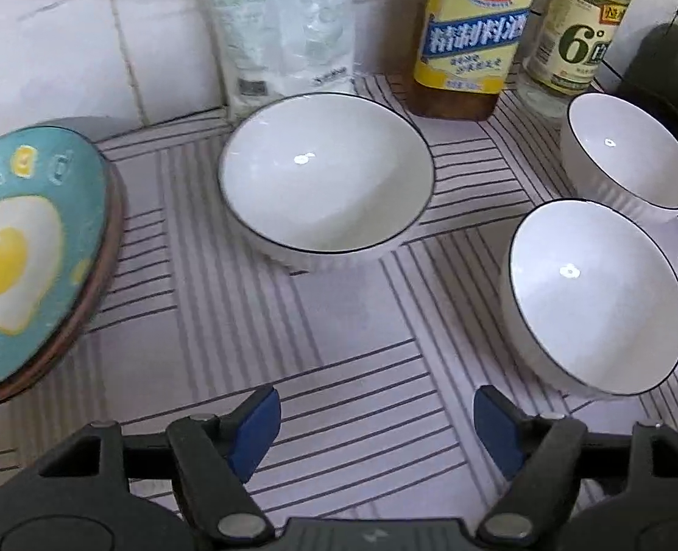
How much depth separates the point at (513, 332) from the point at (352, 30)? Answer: 0.072 m.
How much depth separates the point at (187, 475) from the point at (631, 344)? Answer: 0.154 m.
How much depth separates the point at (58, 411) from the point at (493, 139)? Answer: 0.119 m.
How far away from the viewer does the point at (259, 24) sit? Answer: 0.256 m.
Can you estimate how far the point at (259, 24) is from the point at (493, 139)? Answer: 0.203 m.
